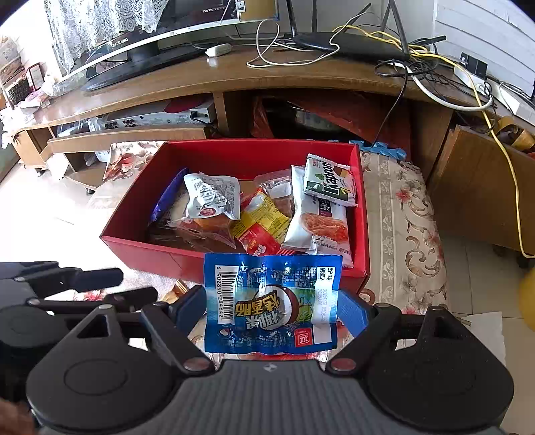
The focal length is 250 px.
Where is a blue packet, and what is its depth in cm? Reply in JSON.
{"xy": [270, 304], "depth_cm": 14.1}
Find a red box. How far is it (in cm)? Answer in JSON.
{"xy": [244, 159], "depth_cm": 34.2}
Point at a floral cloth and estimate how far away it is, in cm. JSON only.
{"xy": [407, 278], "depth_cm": 25.2}
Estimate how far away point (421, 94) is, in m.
0.290
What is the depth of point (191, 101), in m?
0.433
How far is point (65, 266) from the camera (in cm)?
29.6
